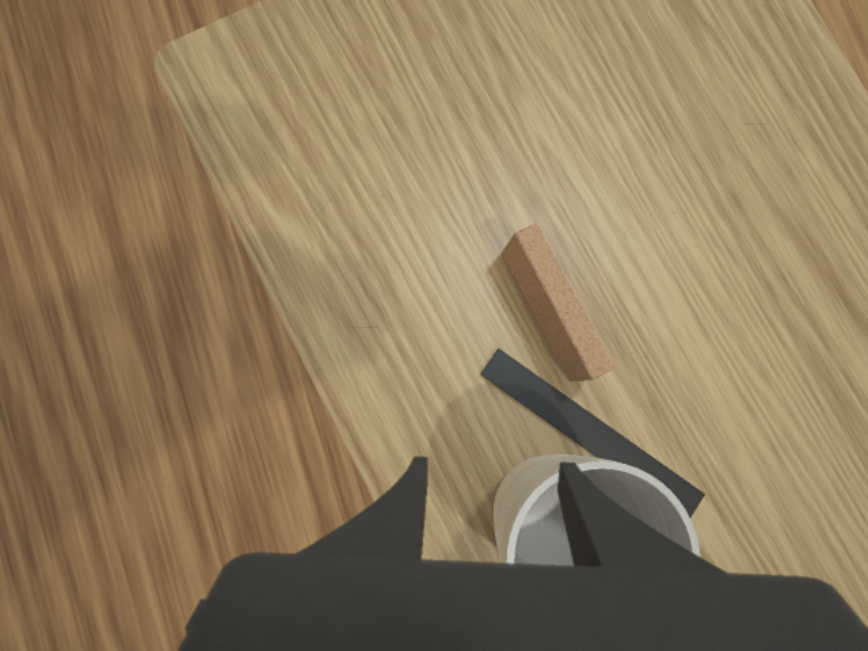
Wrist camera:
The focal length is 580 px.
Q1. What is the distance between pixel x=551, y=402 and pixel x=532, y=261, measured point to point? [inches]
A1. Approx. 3.1 in.

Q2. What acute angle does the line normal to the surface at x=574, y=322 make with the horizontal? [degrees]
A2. Approx. 90°.

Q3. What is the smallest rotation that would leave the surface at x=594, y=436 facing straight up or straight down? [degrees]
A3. Approx. 0°.

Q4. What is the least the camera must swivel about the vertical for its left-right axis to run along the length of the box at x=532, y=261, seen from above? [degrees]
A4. Approx. 63°.

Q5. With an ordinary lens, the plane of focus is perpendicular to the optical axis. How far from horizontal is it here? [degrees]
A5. Approx. 7°.

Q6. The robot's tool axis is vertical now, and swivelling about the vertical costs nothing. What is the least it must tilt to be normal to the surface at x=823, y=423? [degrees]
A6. Approx. 0°.

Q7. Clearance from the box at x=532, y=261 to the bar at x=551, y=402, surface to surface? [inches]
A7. Approx. 0.3 in.

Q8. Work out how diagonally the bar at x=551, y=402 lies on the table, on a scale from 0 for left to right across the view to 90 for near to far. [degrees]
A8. Approx. 35°.

